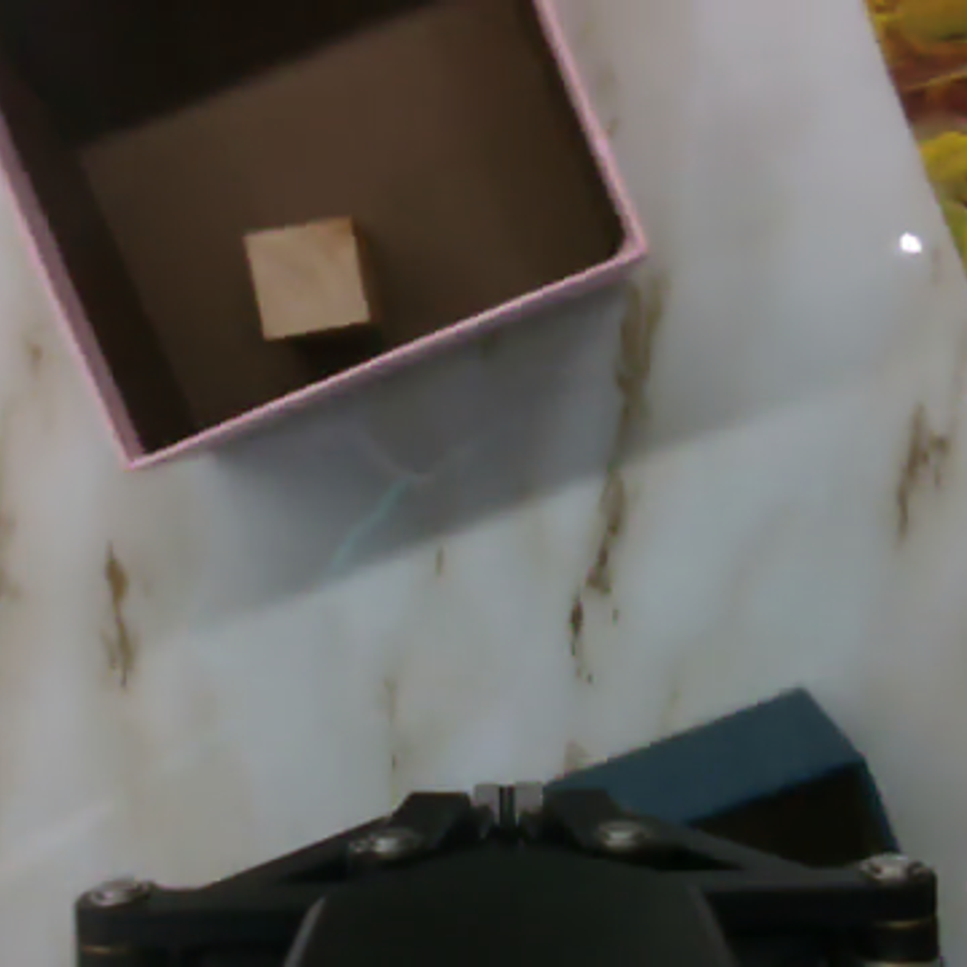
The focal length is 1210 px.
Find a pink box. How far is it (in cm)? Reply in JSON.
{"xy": [202, 122], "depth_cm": 36.9}
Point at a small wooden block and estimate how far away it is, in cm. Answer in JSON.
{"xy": [302, 256], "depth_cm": 34.2}
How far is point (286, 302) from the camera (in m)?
0.343
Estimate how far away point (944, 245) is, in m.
0.373
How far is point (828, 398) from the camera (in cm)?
37.7
